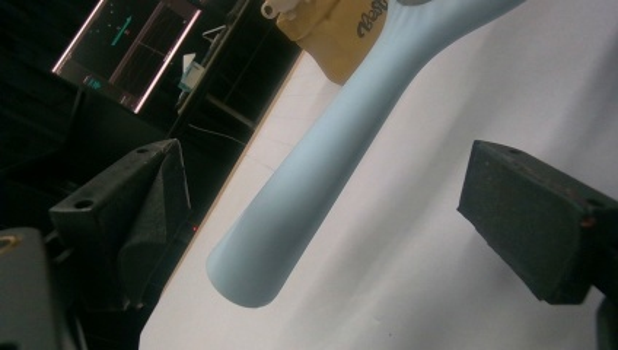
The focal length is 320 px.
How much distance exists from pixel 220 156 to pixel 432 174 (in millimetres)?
1573

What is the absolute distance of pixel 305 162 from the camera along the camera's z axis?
99mm

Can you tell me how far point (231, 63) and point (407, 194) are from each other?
1661mm

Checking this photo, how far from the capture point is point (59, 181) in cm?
165.4

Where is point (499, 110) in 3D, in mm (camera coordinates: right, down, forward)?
(84, -29, 139)

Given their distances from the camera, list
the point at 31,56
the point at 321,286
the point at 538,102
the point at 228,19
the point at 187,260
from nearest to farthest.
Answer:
the point at 538,102
the point at 321,286
the point at 187,260
the point at 228,19
the point at 31,56

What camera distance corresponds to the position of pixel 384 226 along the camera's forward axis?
16.1 cm

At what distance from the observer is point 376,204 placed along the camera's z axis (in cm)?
17.3

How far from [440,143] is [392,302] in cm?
7.9

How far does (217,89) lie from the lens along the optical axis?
63.25 inches

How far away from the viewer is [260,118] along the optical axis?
1713 mm

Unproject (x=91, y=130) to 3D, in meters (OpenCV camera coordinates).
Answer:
(-1.079, -0.223, 1.550)

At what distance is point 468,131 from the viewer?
0.15 meters

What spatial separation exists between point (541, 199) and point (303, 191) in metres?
0.06

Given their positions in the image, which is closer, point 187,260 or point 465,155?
point 465,155

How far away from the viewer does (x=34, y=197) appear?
1.18m

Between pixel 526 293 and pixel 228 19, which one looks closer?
pixel 526 293

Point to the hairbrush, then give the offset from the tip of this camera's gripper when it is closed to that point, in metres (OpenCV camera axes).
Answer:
(343, 137), offset (0.006, -0.007, -0.010)
